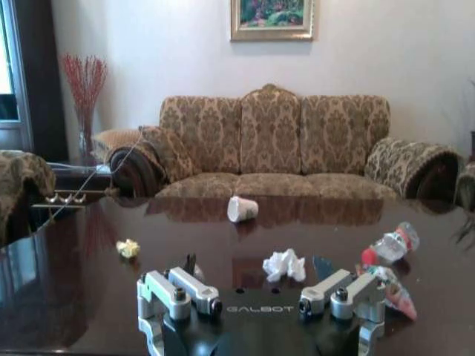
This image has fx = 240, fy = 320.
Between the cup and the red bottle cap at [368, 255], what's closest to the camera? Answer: The red bottle cap
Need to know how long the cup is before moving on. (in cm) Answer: 10.8cm
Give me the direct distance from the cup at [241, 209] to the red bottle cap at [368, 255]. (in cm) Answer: 41.3cm
